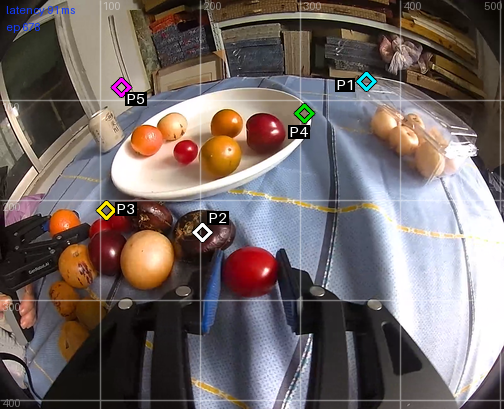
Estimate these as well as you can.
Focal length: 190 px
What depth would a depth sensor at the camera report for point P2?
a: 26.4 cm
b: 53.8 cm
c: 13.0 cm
c
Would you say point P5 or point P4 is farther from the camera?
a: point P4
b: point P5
b
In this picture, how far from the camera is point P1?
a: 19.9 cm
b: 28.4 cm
a
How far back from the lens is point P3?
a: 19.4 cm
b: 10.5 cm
a
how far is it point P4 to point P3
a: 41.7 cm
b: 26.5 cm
b
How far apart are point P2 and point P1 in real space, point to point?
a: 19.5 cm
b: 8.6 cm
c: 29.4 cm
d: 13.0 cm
c
